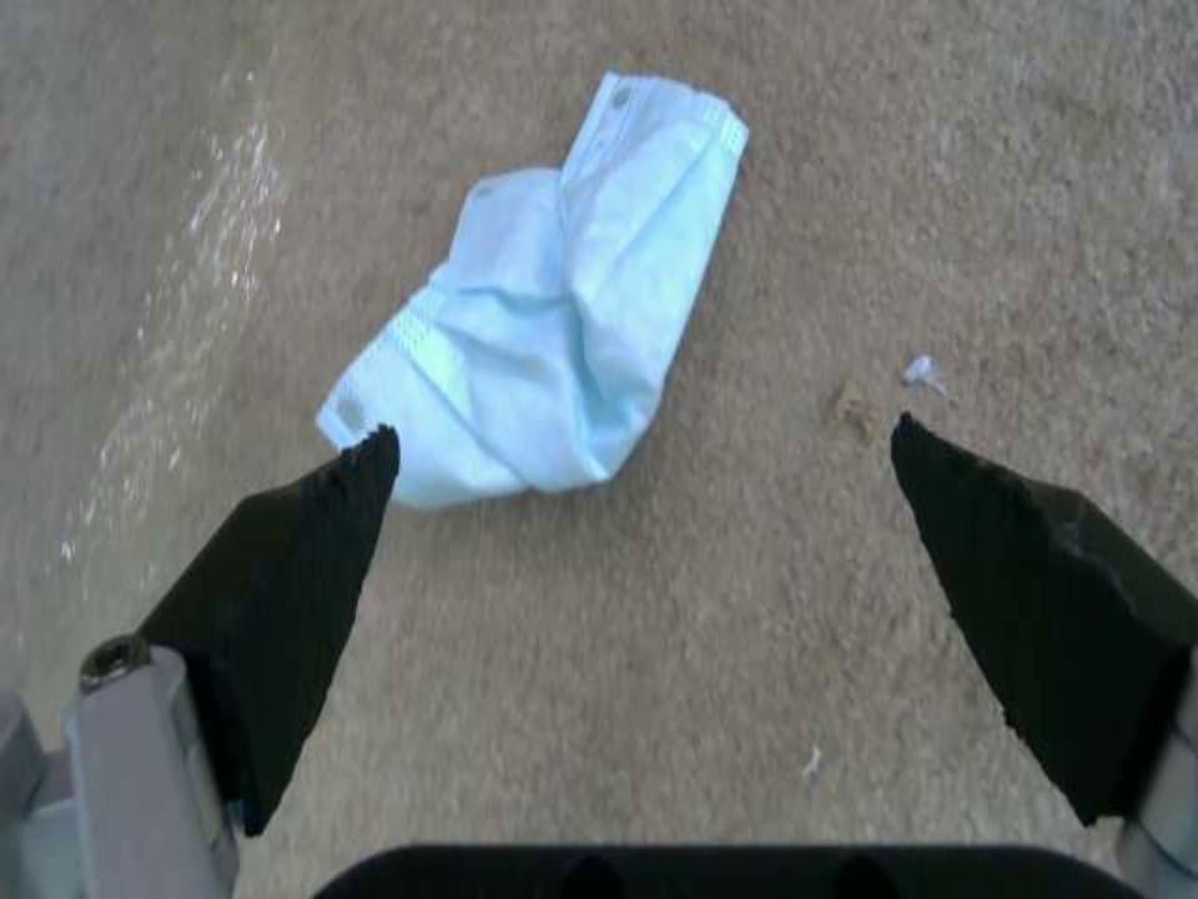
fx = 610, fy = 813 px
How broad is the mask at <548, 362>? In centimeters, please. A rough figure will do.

About 8 centimeters, judging by the image.

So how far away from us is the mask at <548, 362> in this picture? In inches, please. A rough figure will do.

Its depth is about 7 inches.

